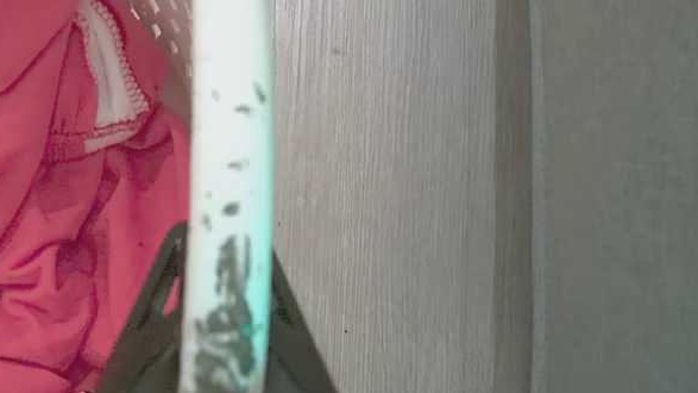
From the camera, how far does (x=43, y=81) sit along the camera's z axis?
0.163 m

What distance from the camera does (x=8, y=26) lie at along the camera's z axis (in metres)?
0.144

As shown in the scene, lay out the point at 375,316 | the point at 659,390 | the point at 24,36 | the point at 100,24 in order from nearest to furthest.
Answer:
the point at 24,36 < the point at 100,24 < the point at 659,390 < the point at 375,316

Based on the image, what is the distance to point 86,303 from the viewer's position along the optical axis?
187 mm

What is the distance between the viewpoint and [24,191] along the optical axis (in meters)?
0.172

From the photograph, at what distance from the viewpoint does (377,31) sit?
465 millimetres

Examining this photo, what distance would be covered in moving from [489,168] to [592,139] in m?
0.211

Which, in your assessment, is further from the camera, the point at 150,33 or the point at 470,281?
the point at 470,281

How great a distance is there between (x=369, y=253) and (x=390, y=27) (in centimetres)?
17.3

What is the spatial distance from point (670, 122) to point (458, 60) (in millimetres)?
261

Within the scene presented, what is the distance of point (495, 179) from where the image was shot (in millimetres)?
467

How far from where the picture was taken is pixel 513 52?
474 millimetres

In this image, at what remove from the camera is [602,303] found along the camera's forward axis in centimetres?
25.4

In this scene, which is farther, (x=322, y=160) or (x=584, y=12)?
(x=322, y=160)

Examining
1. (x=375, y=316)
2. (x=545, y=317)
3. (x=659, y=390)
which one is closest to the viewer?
(x=659, y=390)

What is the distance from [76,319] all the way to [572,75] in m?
0.217

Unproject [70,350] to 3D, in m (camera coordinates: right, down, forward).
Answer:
(-0.089, 0.051, 0.181)

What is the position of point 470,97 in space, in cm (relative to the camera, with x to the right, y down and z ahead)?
(8.8, -7.5, 46.9)

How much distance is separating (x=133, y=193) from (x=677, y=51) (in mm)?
188

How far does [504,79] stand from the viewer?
473 millimetres

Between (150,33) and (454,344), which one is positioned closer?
(150,33)

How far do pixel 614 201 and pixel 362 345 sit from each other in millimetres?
242

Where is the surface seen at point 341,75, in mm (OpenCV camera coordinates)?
(-6, -93, 459)
